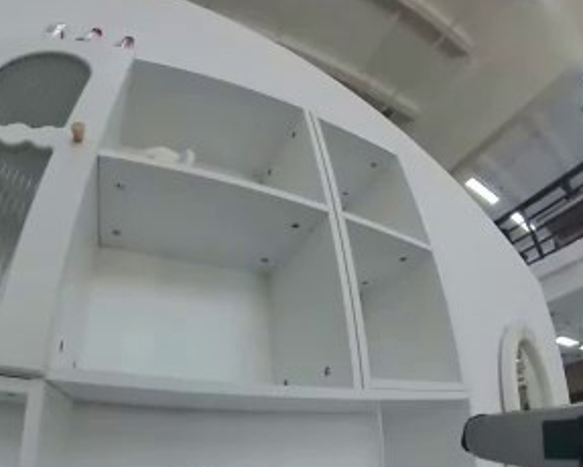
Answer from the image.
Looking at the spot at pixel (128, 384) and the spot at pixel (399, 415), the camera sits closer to the spot at pixel (128, 384).
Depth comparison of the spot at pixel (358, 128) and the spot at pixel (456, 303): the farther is the spot at pixel (358, 128).
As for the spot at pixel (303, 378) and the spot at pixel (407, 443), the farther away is the spot at pixel (407, 443).
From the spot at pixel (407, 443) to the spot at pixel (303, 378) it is 33.7 centimeters.
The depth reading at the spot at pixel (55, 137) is 37.0 centimeters.
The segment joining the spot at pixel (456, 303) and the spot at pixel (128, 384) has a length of 122.7 centimeters.
